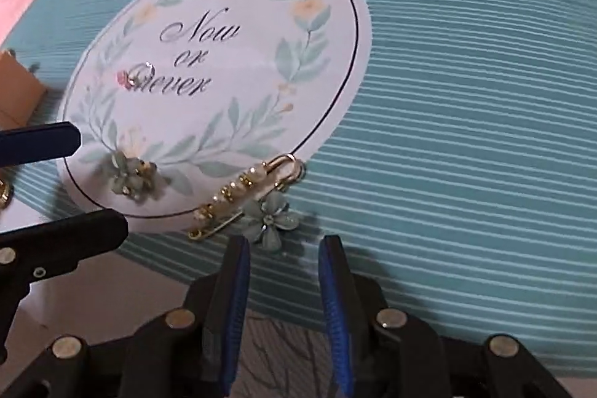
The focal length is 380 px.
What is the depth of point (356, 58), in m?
0.167
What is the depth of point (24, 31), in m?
0.327
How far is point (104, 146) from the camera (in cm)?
19.1
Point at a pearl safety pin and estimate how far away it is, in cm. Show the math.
Pixel: (232, 195)
Opposite edges: (199, 221), (298, 159)
Span in the image = √((298 − 199)² + (221 − 159)²) = 117 px
True span ≈ 4.8 cm
Depth = focal length × true span ÷ span in the image = 380 × 4.8 ÷ 117 = 15.6 cm
